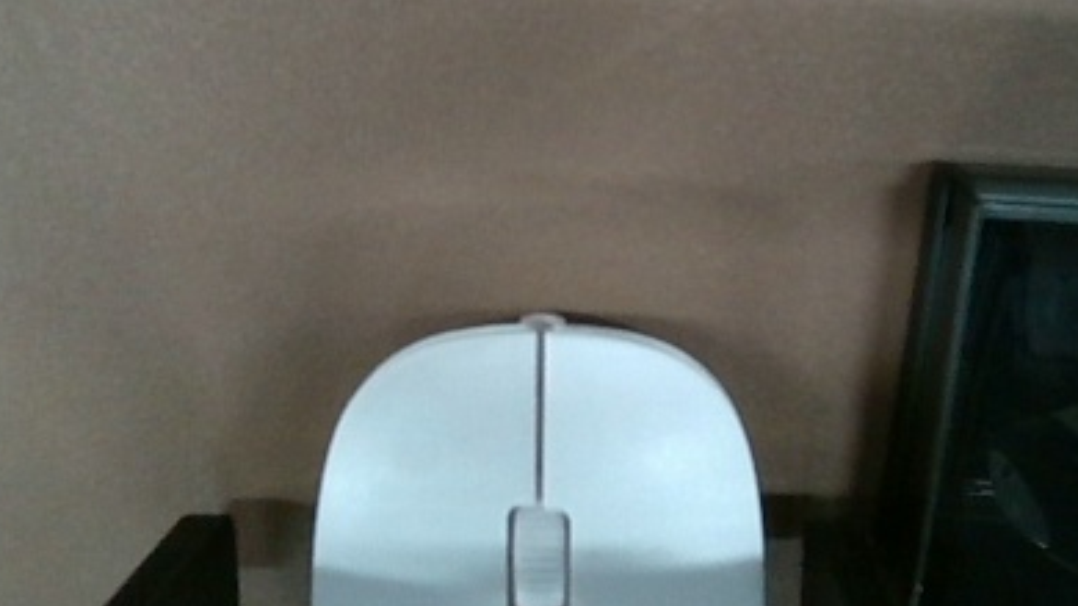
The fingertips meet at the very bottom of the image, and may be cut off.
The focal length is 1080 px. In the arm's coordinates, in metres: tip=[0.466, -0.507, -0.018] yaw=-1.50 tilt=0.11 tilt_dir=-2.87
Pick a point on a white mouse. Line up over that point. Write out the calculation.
White mouse: at (537, 588)
Where the gripper would land: (519, 591)
Offset right in the image ≈ 0.004 m
Offset up in the image ≈ 0.022 m
Image right, in the arm's axes = (cos(yaw), sin(yaw)) = (cos(-1.50), sin(-1.50)) = (0.071, -0.997)
Image up, in the arm's axes = (-sin(yaw), cos(yaw)) = (0.997, 0.071)
Move = offset right × image right + offset up × image up = 0.004 × (0.071, -0.997) + 0.022 × (0.997, 0.071) = (0.022, -0.002) m
Target = tip + move = (0.466, -0.507) + (0.022, -0.002) = (0.488, -0.509) m
Distance to move = √(0.022² + (-0.002)²) = 0.022 m
Lined up to begin with (within 0.02 m)? 0.022 ≥ 0.02, so no
